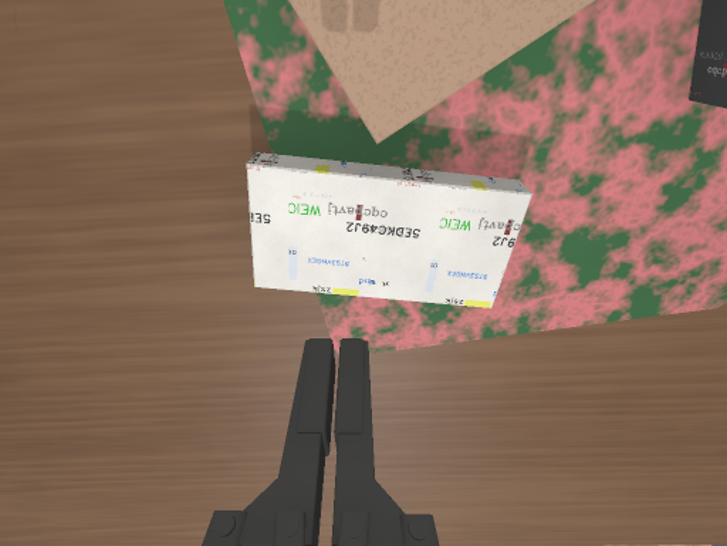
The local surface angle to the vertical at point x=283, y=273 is 90°.
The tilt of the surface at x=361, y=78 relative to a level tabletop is 0°.
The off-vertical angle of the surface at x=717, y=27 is 0°.
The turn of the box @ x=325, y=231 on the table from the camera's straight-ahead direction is 85°.
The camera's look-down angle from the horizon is 57°.
